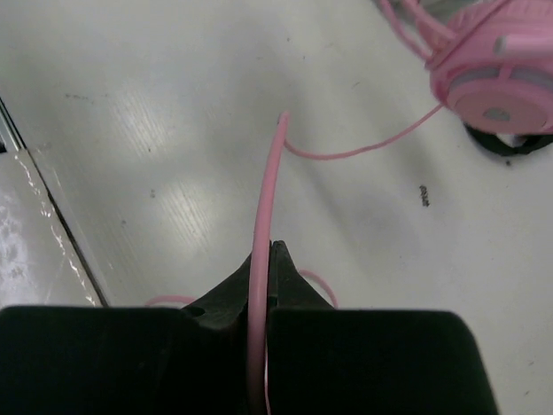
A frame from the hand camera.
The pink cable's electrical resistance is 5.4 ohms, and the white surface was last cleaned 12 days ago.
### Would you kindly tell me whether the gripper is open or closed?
The gripper appears to be closed.

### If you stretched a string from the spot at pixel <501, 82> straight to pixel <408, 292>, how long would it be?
I get 287 millimeters.

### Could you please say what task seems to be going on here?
Handling a pink cable

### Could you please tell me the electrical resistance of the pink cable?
The pink cable's electrical resistance is 5.4 ohms.

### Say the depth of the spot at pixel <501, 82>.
Roughly 196 millimeters from the viewpoint.

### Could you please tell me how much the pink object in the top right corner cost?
Can't tell from the photo

